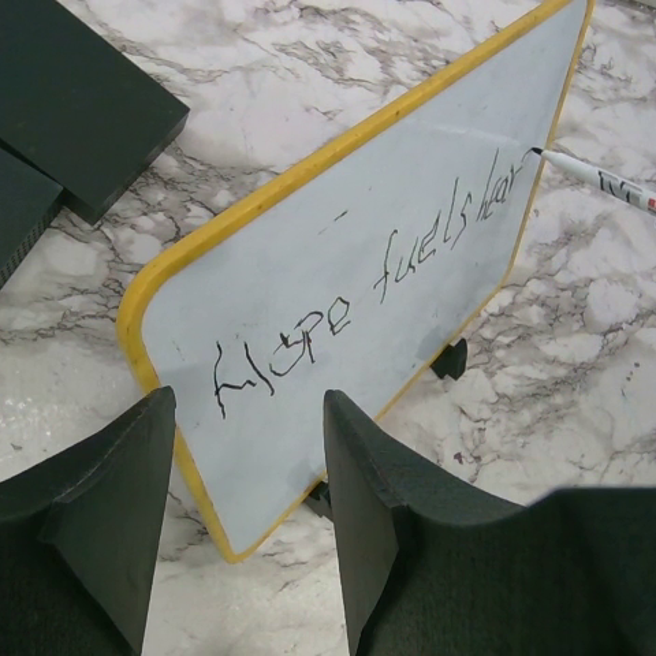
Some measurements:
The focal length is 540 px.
How far is the white marker in front of your fingers, counting only the gripper's forward direction? I need it in cm. A rough figure will do. Return JSON.
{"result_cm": 16}
How far is the whiteboard seen at (336, 280) from the end effector fingertips? I need it in cm. A rough figure will do. Return JSON.
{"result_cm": 9}
Left or right of the gripper: the white marker? Return JSON.
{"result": "right"}
